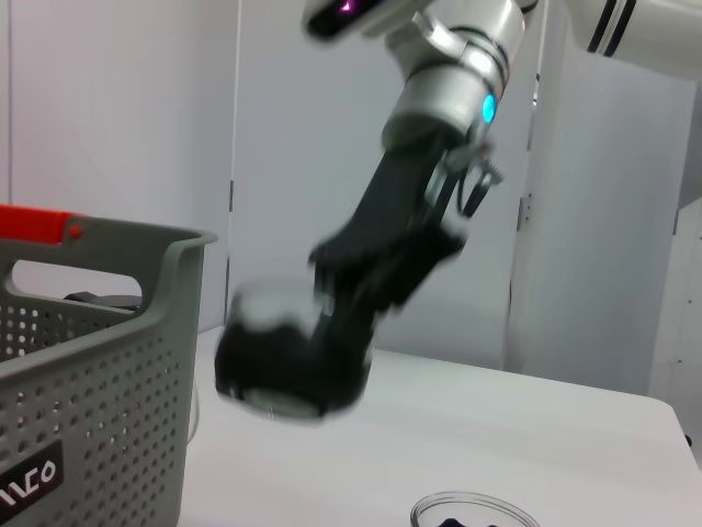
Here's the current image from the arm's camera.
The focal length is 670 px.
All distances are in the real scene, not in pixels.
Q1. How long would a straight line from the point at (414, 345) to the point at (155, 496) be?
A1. Roughly 56.8cm.

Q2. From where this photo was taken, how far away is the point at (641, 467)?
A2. Roughly 59.7cm.

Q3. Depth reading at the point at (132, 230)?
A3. Roughly 44.7cm.

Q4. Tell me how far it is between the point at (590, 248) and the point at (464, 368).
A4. Roughly 24.7cm.

